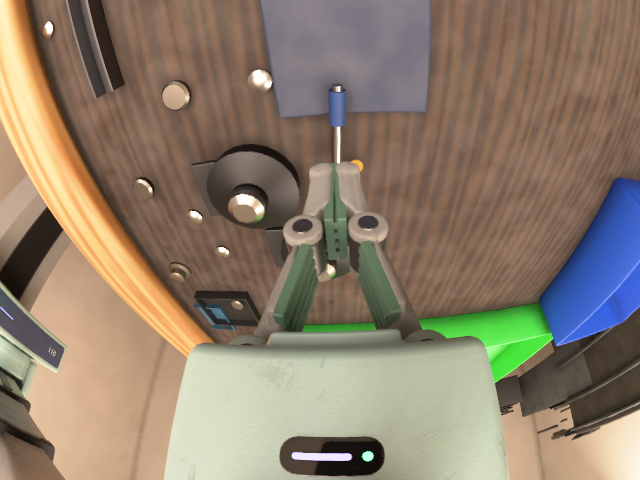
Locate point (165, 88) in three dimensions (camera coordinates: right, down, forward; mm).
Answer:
(-157, -154, 222)

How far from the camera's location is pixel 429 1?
0.16m

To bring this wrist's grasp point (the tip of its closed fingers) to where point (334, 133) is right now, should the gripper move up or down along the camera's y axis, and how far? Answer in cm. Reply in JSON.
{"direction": "up", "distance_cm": 8.3}

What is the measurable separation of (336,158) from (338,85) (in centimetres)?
7.9

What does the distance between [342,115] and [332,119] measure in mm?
10

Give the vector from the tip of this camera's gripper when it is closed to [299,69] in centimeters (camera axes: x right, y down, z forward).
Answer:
(-2.6, -13.4, 8.5)

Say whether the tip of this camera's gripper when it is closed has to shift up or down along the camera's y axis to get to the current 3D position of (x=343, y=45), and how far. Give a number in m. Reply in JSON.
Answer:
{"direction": "up", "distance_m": 0.150}

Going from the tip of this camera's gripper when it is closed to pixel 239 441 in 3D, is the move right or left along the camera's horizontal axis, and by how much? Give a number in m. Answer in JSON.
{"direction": "left", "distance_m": 0.023}

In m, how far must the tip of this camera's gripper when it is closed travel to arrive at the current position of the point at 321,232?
0.04

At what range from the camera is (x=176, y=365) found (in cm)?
190.0

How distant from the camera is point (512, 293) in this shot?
49.1cm

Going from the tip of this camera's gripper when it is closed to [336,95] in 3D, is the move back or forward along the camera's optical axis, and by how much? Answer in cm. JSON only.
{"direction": "forward", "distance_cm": 8.7}

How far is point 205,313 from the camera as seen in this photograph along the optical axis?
22.03 inches

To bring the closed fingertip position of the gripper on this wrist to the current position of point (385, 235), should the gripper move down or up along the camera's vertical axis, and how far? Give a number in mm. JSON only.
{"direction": "down", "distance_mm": 19}

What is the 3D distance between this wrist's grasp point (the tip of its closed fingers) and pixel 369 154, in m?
0.18

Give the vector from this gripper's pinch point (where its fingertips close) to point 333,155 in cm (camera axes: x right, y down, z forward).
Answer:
(0.6, -6.6, 14.2)

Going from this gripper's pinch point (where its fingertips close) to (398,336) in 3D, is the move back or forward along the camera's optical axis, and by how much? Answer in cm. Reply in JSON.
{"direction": "back", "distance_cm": 7.4}

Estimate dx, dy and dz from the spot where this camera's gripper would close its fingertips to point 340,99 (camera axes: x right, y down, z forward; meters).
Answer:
(0.010, -0.104, 0.090)

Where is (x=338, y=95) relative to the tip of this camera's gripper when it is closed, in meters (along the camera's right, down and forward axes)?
(0.008, -0.107, 0.087)
